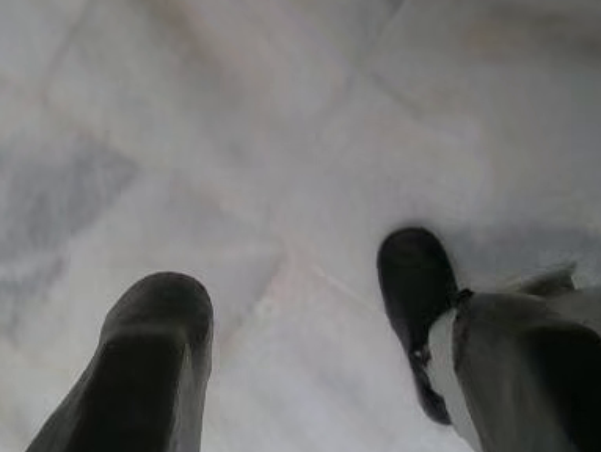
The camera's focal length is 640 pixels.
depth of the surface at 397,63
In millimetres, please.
644
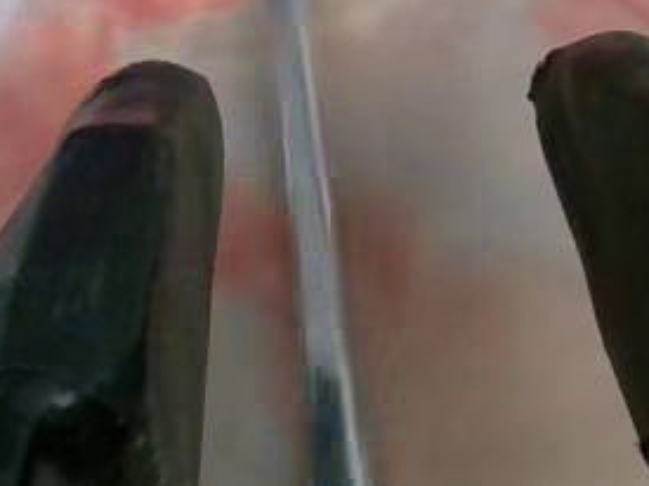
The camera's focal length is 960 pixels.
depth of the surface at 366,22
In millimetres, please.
143
